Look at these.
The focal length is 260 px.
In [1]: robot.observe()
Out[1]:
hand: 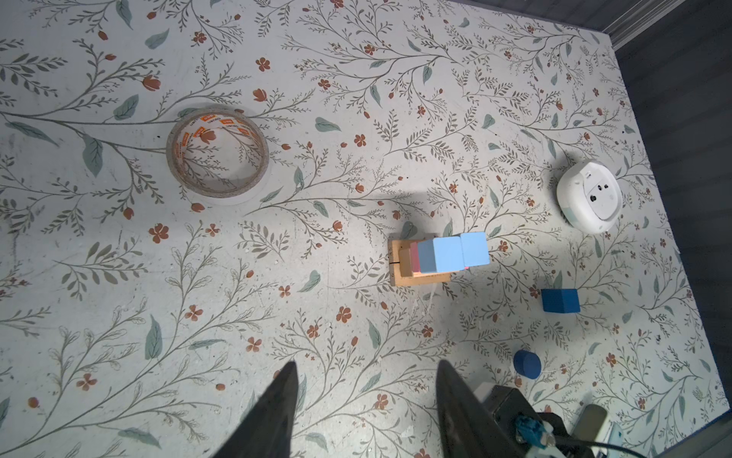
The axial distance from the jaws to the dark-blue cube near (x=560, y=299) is 8.1 inches.
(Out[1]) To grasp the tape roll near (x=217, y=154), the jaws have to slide left.
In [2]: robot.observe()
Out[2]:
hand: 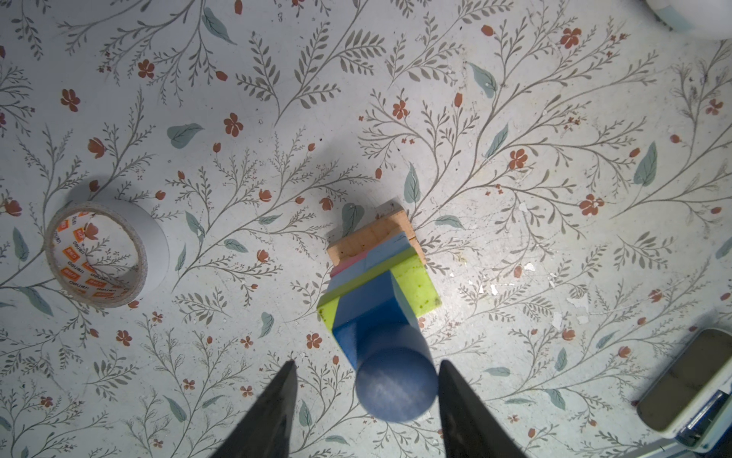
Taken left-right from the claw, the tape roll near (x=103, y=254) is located 9.9 inches left.
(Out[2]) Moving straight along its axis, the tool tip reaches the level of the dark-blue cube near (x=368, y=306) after 0.8 inches.
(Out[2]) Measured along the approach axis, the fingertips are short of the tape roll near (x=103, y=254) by 6.1 inches.
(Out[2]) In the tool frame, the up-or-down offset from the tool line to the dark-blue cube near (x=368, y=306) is 0.5 inches up.
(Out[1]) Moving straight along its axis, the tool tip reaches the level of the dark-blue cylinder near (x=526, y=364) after 6.1 inches.
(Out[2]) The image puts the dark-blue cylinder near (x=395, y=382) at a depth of 3.5 inches.
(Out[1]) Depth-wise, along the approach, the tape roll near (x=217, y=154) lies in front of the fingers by 8.7 inches.
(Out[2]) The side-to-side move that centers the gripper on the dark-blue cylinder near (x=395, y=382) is 0.4 inches right.
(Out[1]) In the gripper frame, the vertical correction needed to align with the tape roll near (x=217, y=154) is 1.2 inches up.
